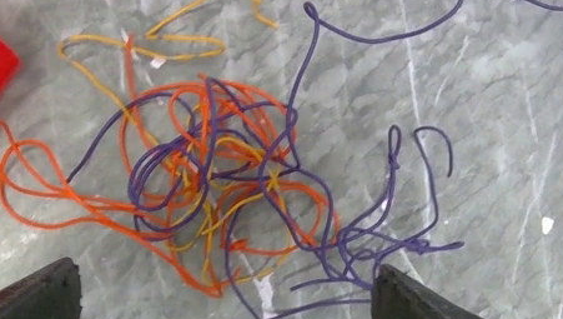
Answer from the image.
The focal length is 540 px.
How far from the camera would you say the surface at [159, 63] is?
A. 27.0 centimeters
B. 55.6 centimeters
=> A.
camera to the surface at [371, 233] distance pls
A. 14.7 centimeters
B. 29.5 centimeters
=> B.
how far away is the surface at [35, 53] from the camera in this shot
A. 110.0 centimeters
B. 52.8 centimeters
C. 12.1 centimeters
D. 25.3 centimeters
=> D.
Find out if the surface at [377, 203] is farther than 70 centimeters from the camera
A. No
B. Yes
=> A.
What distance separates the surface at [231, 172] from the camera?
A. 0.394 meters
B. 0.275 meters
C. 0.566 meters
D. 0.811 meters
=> B.
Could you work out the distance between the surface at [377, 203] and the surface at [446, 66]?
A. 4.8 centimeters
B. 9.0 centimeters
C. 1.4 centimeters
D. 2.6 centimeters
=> B.
